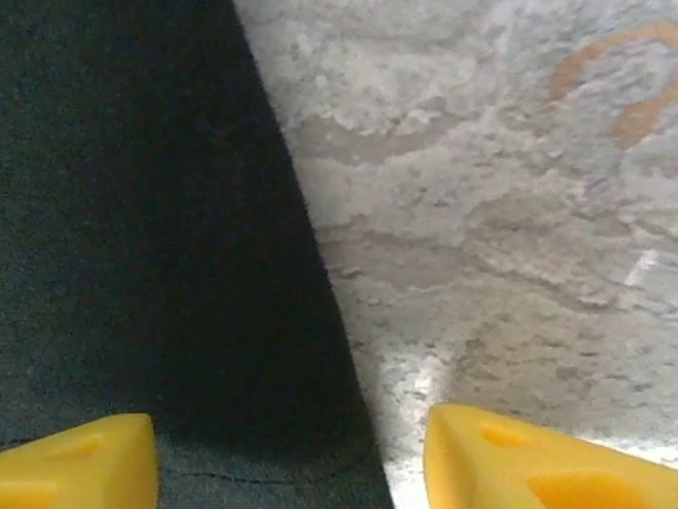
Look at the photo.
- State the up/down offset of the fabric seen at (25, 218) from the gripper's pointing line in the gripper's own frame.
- Up by 1.1 inches.
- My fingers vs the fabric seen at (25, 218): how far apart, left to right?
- Left by 1.5 inches.
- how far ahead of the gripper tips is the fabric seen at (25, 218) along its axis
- Around 0.5 inches.
